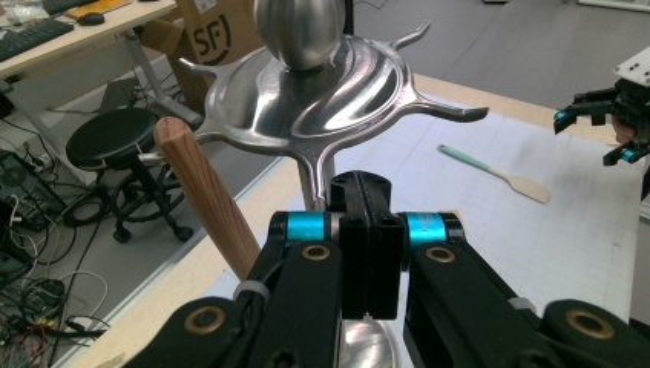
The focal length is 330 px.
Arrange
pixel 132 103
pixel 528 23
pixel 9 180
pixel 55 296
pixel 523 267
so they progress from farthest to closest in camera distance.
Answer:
pixel 528 23
pixel 132 103
pixel 9 180
pixel 55 296
pixel 523 267

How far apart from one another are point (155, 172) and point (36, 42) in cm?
61.3

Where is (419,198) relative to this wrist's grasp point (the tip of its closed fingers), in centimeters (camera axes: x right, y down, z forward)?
(15.5, 1.8, 47.0)

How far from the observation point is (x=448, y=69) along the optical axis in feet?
6.58

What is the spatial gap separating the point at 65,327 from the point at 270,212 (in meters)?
1.04

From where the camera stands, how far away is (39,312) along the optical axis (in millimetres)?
1149

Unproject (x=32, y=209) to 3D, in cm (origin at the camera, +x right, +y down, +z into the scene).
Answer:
(-120.1, 10.5, 135.5)

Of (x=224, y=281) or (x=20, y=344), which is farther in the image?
(x=20, y=344)

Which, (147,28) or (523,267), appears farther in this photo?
(147,28)

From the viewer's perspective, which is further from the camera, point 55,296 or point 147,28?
point 147,28

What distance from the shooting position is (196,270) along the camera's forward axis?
53.2 centimetres

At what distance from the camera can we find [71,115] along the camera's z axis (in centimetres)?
202.1

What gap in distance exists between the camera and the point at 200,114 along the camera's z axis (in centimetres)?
190.0

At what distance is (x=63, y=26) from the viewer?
125.6 centimetres

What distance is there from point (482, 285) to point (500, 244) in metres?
0.52

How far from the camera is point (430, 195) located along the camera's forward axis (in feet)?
1.93

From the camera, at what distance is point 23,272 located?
4.163 feet

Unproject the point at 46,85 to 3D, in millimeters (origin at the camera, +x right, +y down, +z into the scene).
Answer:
(-1271, -450, 1505)

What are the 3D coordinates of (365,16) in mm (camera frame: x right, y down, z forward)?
(313, -1309, 2586)

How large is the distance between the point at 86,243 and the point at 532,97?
2232mm

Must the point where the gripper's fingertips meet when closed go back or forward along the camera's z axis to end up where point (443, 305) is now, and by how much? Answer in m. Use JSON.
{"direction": "back", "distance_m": 0.055}

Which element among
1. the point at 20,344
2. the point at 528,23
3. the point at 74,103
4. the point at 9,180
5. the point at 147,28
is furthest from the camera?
the point at 528,23

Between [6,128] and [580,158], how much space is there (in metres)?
2.17

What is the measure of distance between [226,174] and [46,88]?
2.952 feet

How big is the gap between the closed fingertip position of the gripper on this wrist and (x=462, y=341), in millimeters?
64

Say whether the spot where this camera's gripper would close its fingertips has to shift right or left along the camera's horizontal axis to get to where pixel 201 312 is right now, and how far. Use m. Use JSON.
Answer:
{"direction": "left", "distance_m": 0.031}

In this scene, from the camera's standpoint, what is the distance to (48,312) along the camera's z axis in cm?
114.7
